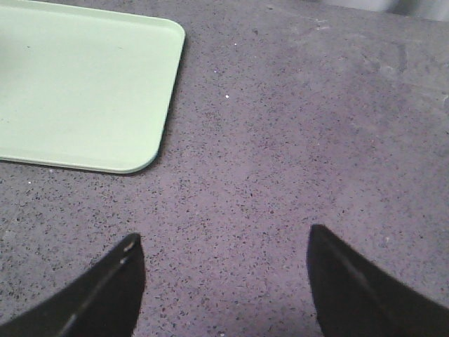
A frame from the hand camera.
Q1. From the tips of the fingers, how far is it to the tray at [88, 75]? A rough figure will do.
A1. 38 cm

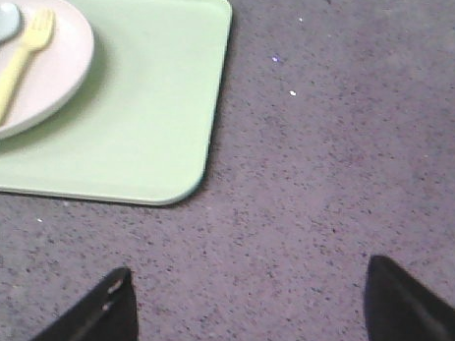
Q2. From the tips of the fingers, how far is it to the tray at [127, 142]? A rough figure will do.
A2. 31 cm

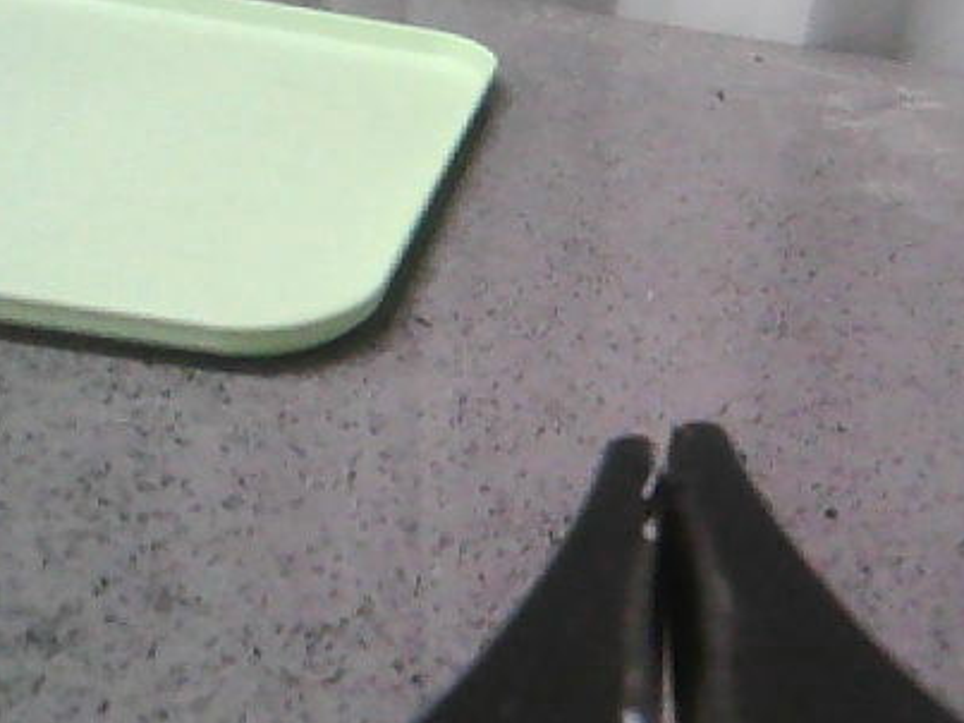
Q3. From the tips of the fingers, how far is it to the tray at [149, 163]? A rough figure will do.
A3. 33 cm

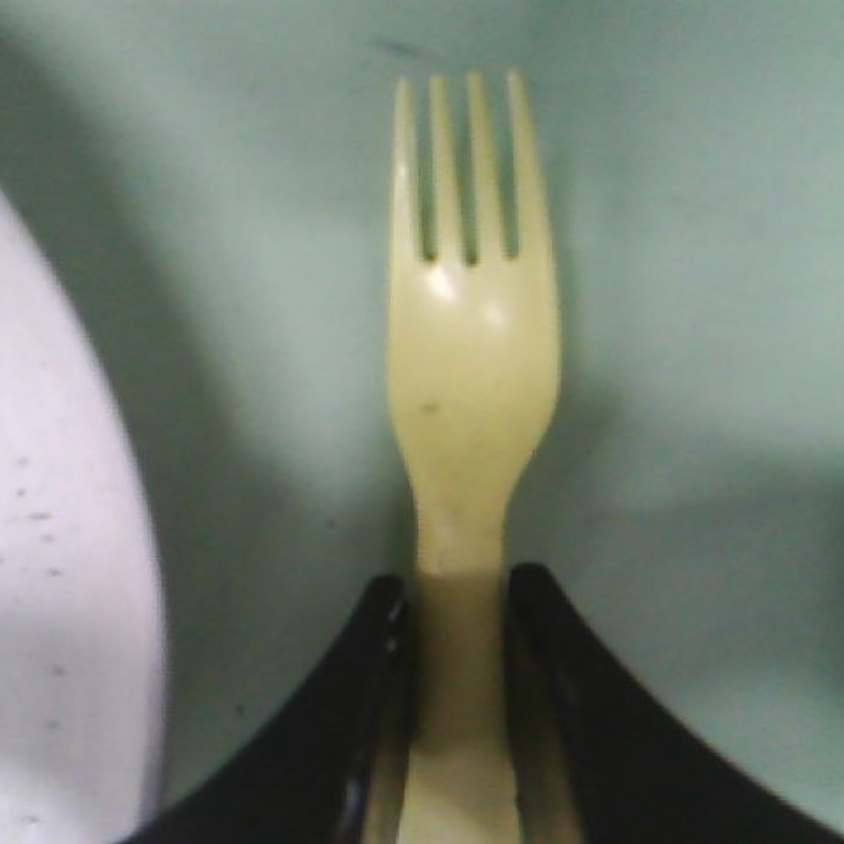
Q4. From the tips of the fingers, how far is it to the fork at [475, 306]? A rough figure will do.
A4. 4 cm

